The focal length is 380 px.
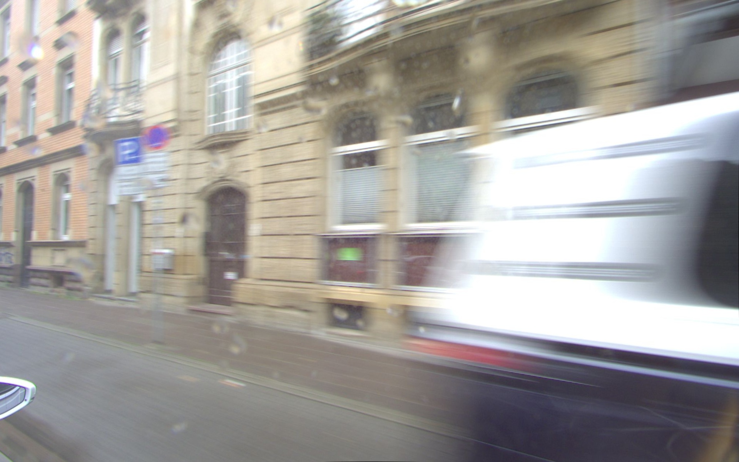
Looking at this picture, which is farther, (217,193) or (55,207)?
(55,207)

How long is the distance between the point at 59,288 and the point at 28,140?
18.0ft

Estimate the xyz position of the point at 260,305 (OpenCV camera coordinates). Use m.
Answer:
(-2.01, 1.19, 6.93)

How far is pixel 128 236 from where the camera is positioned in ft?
32.4

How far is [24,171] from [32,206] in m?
1.19

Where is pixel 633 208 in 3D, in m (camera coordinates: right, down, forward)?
(0.85, -0.09, 1.22)

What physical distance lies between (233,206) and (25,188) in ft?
36.0

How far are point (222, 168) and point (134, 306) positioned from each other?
3.93 m

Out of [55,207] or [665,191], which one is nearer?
[665,191]

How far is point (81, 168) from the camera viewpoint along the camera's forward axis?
11160 mm

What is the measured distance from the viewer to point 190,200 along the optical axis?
27.7 feet

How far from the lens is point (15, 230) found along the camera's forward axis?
1364 centimetres

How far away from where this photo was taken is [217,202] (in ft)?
27.7

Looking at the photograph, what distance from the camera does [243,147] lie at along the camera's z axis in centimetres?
767

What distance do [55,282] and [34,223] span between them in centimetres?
239

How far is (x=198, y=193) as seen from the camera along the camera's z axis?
27.6ft

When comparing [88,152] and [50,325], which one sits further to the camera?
[88,152]

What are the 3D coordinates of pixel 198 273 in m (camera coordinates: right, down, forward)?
(-3.78, 0.76, 8.35)

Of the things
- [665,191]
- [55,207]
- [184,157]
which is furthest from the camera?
[55,207]

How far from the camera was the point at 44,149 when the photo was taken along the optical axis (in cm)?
1261

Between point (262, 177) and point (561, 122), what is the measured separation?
665cm

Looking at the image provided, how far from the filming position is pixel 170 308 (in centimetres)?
831

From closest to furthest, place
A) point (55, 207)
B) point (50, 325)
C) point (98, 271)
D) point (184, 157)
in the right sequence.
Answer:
1. point (50, 325)
2. point (184, 157)
3. point (98, 271)
4. point (55, 207)
